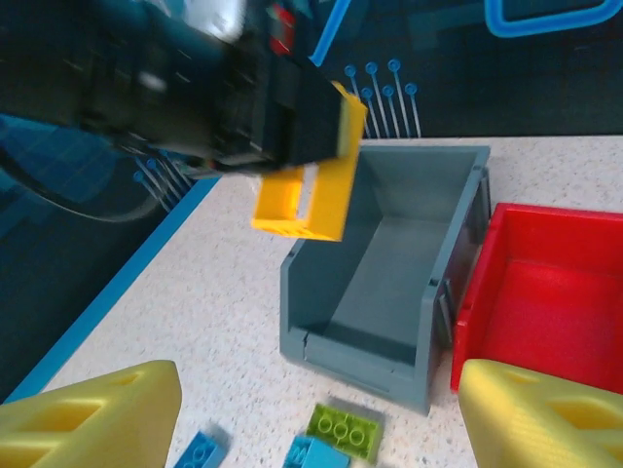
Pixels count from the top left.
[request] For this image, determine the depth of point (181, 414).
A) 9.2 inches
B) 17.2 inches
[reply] B
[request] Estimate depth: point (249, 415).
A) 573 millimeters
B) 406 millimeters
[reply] B
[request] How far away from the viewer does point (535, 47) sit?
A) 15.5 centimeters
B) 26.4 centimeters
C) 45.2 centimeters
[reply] C
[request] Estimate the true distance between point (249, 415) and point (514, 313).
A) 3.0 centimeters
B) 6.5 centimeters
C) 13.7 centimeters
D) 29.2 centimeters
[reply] D
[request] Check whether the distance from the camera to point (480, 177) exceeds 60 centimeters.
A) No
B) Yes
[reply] A
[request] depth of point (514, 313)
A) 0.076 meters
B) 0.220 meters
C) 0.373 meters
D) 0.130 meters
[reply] C
